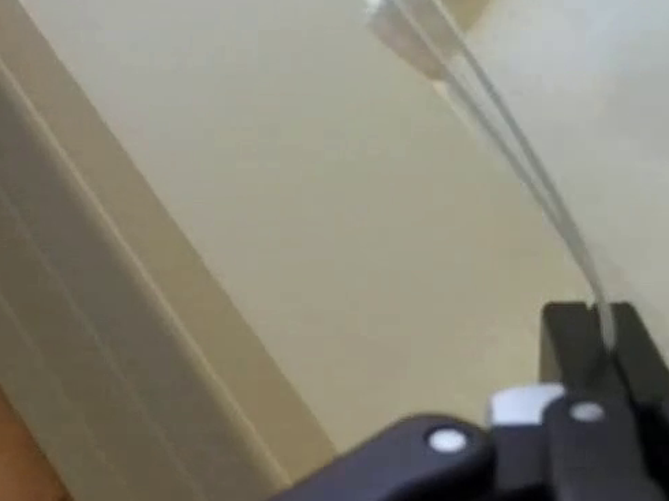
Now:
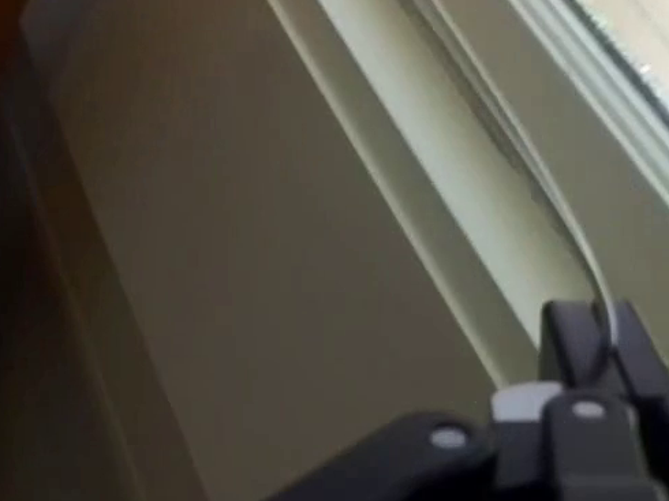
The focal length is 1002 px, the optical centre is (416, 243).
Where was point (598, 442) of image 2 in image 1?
on the gripper
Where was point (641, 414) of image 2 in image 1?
on the gripper
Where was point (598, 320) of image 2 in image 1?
on the gripper
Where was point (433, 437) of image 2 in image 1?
on the gripper
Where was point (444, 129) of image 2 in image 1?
out of view
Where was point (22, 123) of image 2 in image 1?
out of view
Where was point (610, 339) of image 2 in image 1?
on the gripper
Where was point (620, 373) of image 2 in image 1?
on the gripper
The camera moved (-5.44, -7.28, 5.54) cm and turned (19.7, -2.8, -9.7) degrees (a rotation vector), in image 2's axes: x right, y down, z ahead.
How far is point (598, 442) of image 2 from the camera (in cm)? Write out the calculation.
In image 1: it moves with the camera, so can't triangulate
Estimated depth: about 12.1 cm
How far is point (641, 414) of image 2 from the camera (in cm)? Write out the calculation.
In image 1: it moves with the camera, so can't triangulate
Estimated depth: about 13.5 cm
